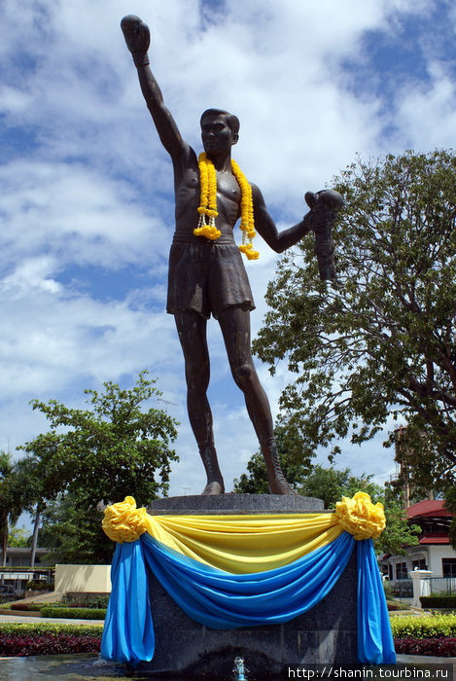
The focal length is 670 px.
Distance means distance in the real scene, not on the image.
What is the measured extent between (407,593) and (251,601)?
103 ft

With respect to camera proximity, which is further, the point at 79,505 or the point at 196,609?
the point at 79,505

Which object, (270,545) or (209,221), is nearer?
(270,545)

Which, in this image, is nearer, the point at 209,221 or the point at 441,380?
the point at 209,221

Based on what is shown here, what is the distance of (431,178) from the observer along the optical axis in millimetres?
16719

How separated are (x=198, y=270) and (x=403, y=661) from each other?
10.8 feet

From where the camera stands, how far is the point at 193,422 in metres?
5.46

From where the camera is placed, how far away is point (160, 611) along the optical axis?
439 cm

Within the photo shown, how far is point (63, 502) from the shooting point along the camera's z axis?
142 ft

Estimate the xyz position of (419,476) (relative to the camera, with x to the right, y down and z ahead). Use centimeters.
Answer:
(461, 326, 1622)

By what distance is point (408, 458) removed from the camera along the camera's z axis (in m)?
16.6

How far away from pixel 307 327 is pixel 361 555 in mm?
13753

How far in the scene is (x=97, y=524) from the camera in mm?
24594

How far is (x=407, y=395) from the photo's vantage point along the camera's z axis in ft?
53.8

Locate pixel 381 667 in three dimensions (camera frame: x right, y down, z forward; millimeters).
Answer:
(958, 2040, 4203)

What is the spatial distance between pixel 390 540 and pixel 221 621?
27.1m

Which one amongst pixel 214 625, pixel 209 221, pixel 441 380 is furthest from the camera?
pixel 441 380

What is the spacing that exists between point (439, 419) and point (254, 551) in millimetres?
12482

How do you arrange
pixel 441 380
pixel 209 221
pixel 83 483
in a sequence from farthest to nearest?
pixel 83 483
pixel 441 380
pixel 209 221

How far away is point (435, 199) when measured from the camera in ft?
54.7

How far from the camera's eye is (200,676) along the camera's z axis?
413 centimetres

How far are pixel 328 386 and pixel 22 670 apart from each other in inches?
553

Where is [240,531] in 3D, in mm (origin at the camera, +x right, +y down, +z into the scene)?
(82, 1246, 4398)
